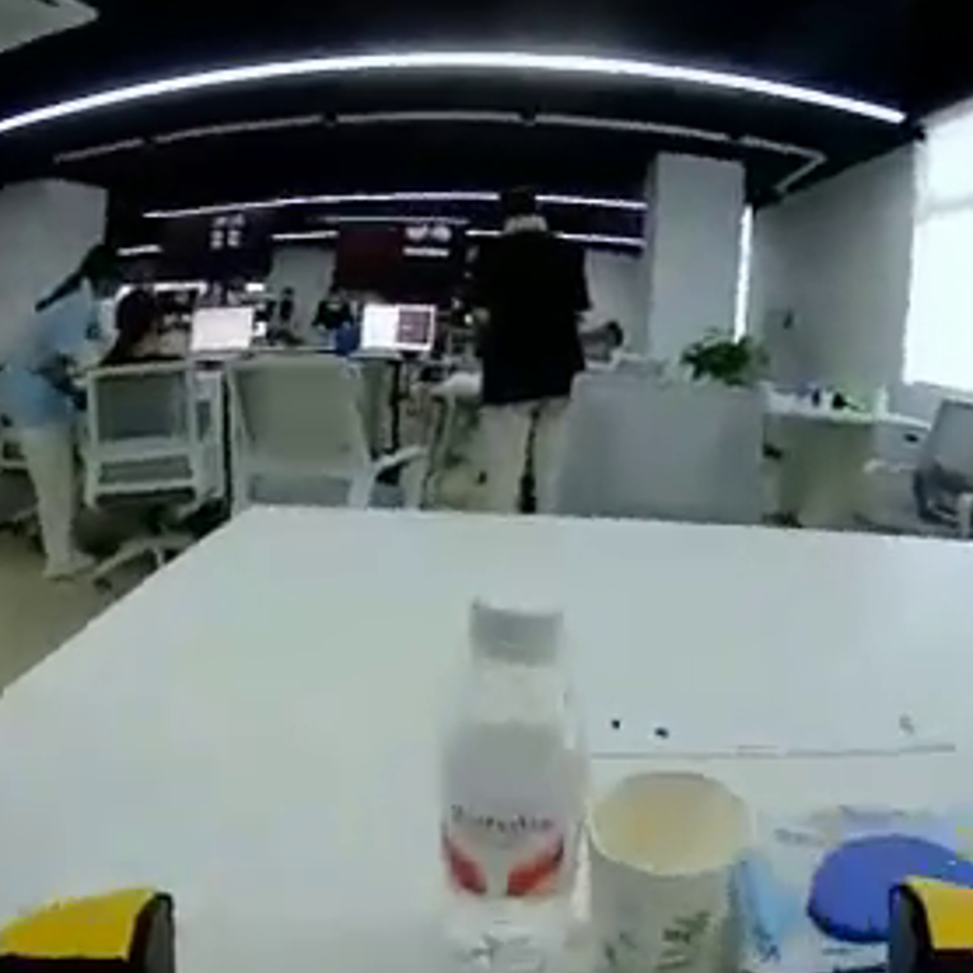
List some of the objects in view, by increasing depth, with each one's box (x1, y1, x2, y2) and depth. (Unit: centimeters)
- gray office chair: [556, 371, 766, 525]; 165.0 cm
- gray office chair: [228, 354, 427, 511]; 225.7 cm
- gray office chair: [80, 360, 224, 584]; 256.1 cm
- computer monitor: [189, 304, 256, 357]; 320.9 cm
- computer monitor: [360, 304, 438, 354]; 333.3 cm
- green potted plant: [682, 332, 766, 385]; 355.8 cm

